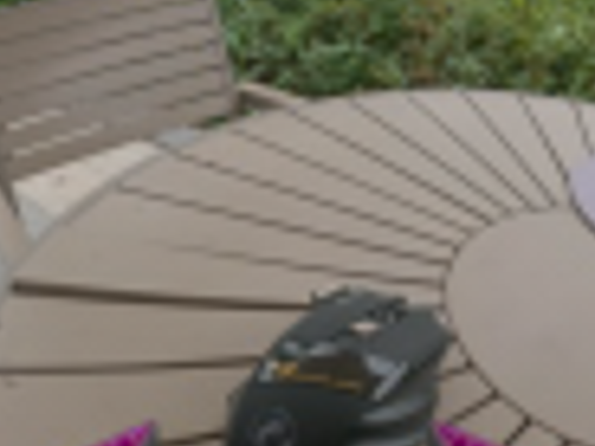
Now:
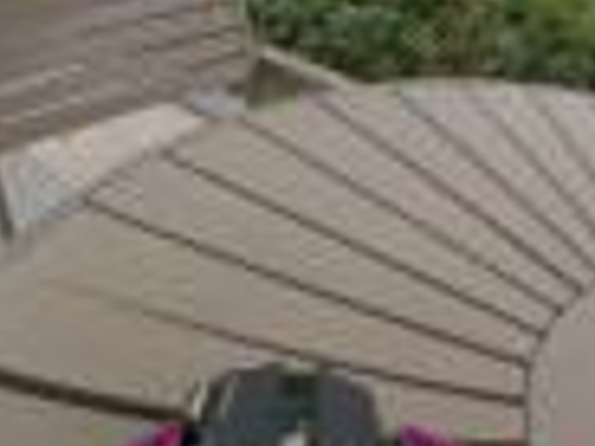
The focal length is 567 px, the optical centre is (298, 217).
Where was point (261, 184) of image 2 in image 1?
[248, 168]
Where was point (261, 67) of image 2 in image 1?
[243, 99]
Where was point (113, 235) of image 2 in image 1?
[139, 206]
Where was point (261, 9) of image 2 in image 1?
[239, 51]
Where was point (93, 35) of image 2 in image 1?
[94, 75]
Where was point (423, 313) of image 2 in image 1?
[368, 238]
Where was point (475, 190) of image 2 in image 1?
[410, 163]
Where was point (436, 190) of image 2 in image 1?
[380, 165]
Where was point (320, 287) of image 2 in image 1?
[293, 227]
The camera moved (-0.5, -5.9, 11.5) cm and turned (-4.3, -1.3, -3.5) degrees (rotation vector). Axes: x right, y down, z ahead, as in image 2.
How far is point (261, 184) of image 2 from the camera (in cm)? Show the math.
Same point in image 1: (248, 168)
Lens distortion: small
With the camera's turn undone = (248, 168) rotated by (4.3, 1.3, 3.5) degrees = (265, 122)
Disparity in y = 122 − 184 = -62 px
Pixels from centre = 122 − 217 = -95 px
Depth = (focal length × move down − pixels from centre × move ahead) ÷ disparity = (567 × (-5.9) − (-95) × 11.5) ÷ (-62) = (-3345.3 − (-1092.5)) ÷ (-62) = -2252.8 ÷ (-62) = 36.3 cm
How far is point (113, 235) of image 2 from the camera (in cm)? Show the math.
Same point in image 1: (139, 206)
Lens distortion: too large to triangulate
Estimated depth ≈ 31.7 cm
